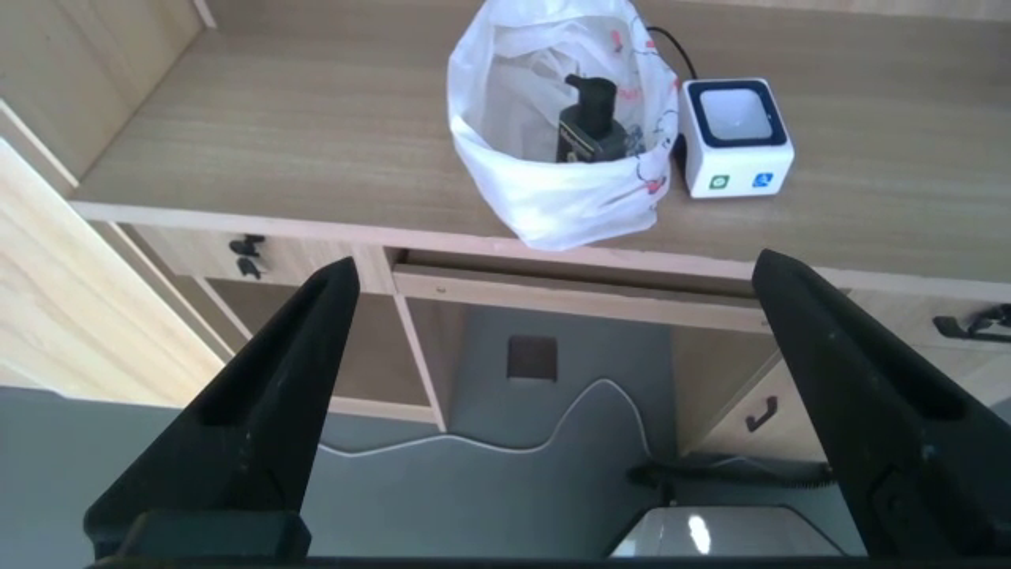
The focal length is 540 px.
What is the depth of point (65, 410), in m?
1.177
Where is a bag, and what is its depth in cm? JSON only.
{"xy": [545, 174], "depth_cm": 42.1}
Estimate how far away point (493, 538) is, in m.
1.020
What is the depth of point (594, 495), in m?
1.056
